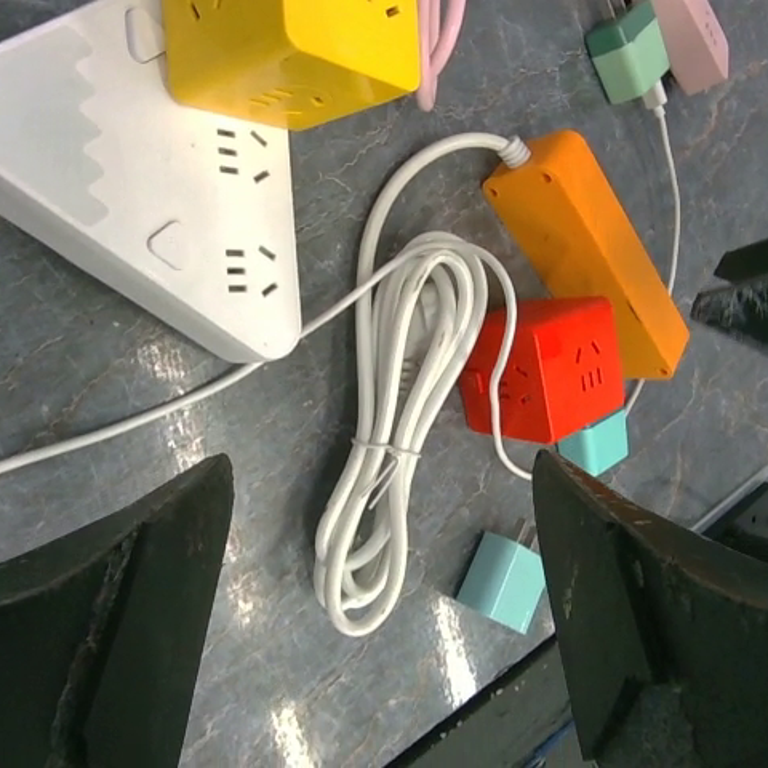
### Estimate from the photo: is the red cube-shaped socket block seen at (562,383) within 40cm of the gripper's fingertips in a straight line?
yes

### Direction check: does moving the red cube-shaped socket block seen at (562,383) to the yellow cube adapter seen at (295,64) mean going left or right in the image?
left

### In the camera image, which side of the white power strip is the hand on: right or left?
right

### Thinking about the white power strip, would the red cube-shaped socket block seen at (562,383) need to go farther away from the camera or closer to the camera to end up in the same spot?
closer

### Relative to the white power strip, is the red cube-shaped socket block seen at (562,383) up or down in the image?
down

